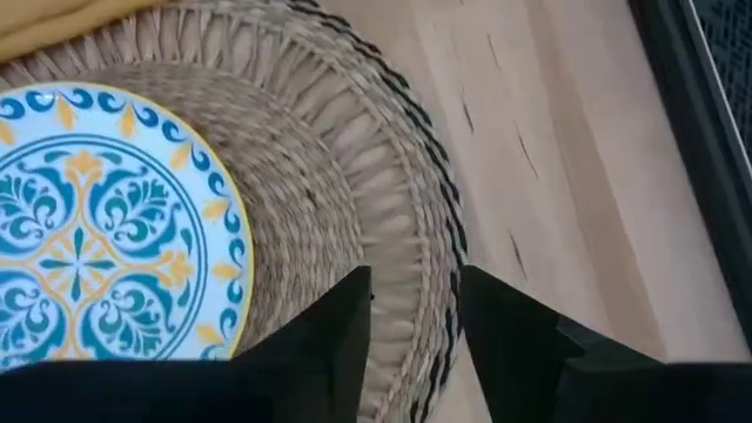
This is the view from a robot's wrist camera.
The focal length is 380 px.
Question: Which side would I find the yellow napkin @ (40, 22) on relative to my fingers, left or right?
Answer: Going by the photo, left.

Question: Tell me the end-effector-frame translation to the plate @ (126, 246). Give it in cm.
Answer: The hand-frame displacement from the fingertips to the plate @ (126, 246) is 15.7 cm to the left, 3.8 cm down and 10.1 cm forward.

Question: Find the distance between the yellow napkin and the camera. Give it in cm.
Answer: I'd estimate 22.2 cm.

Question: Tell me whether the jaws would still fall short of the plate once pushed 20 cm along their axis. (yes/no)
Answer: no

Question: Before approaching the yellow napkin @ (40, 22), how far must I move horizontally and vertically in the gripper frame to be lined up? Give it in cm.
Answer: You'd move 21.0 cm to the left and 8.3 cm up.

